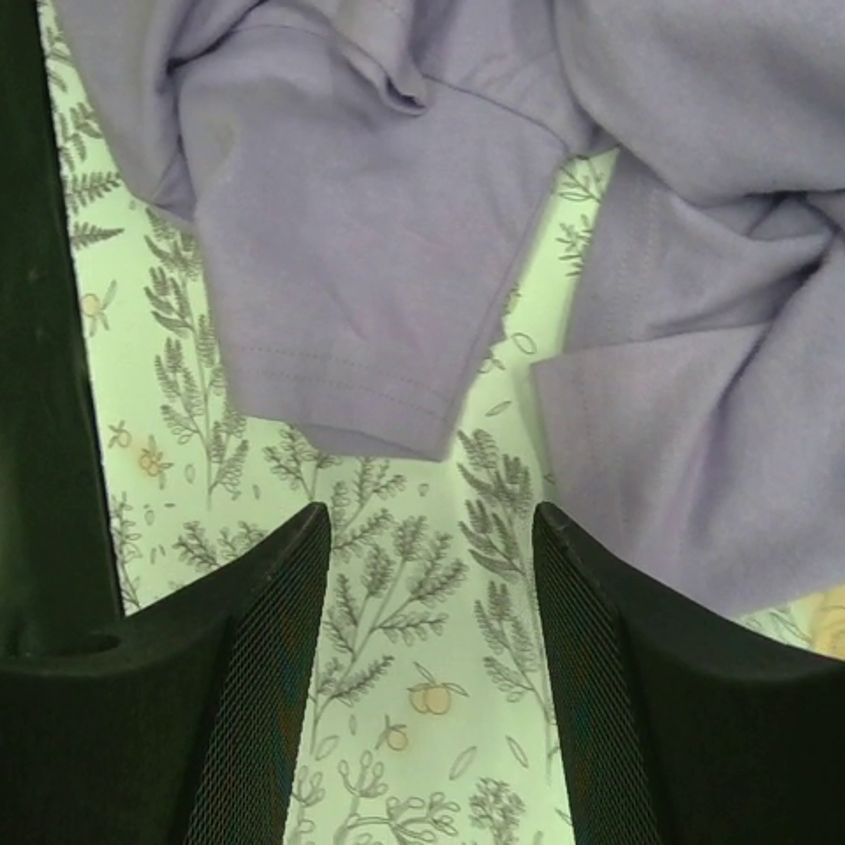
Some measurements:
### Sideways move to line up with the sleeve hem at (358, 377), please. Report lengths in cm. Answer in JSON. Use signs: + is left.
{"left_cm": 2.2}

### What lateral offset separates the t-shirt at (752, 405) from the gripper's fingertips, in cm? Answer in JSON. Use signs: + is left.
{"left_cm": -9.3}

### Report the distance the sleeve hem at (358, 377) lies ahead of the fingertips along the gripper's heading. Report lengths in cm. Answer in JSON.
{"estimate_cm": 6.3}

### how much further forward from the jaw tips to the t-shirt at (752, 405)
Report lengths in cm. Answer in JSON.
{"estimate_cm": 5.3}

